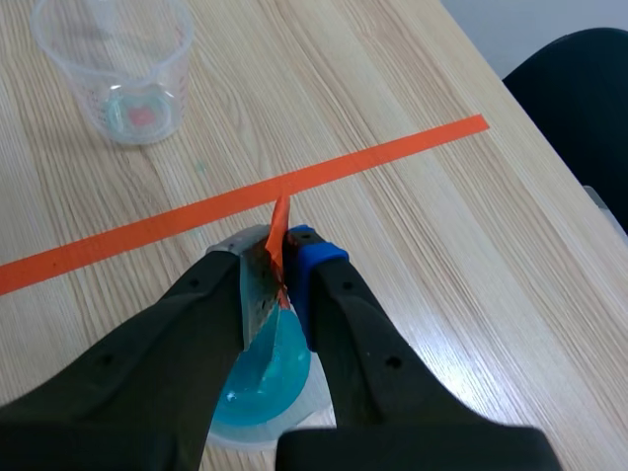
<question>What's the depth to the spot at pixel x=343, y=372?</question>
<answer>Close to 79 millimeters.</answer>
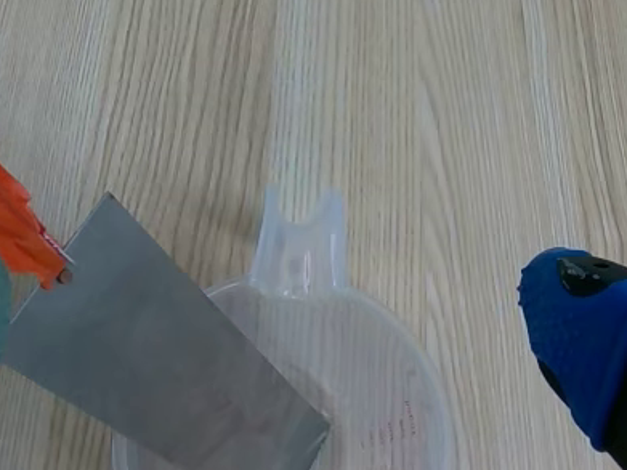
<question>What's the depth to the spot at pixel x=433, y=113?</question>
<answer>Close to 326 millimeters.</answer>
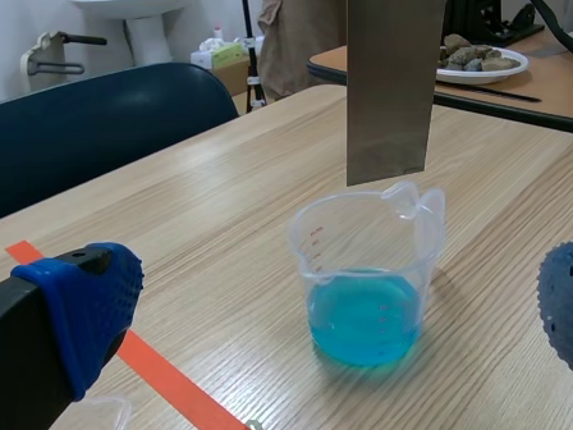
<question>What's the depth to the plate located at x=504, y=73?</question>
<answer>Close to 727 millimeters.</answer>
